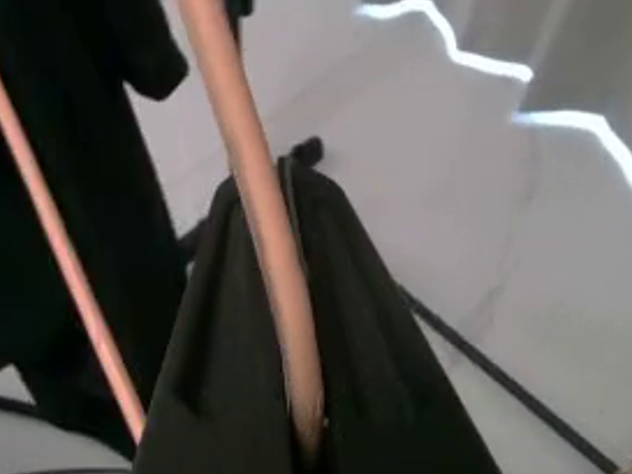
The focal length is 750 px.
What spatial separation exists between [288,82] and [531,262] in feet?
1.85

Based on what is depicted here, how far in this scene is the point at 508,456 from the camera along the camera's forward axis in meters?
1.14

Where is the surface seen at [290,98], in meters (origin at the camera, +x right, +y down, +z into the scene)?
(-0.052, -0.272, 1.459)

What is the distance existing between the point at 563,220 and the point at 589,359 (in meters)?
0.25

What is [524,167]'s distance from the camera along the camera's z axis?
55.57 inches

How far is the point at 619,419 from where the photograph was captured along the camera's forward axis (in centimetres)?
118.7

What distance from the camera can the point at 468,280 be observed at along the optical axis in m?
1.29

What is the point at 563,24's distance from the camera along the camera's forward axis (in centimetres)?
132.7

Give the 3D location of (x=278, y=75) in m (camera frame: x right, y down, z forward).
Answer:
(-0.075, -0.323, 1.483)

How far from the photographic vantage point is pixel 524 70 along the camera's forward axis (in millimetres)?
1487

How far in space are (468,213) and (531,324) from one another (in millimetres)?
220

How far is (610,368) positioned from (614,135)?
0.45 meters

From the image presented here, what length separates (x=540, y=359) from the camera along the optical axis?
1.23 metres

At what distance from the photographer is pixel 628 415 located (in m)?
1.19

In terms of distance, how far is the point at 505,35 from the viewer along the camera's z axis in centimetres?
146.6

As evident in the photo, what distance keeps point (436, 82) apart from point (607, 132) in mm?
322

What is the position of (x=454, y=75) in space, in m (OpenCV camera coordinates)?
(0.269, -0.321, 1.512)

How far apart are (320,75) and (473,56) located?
1.008ft
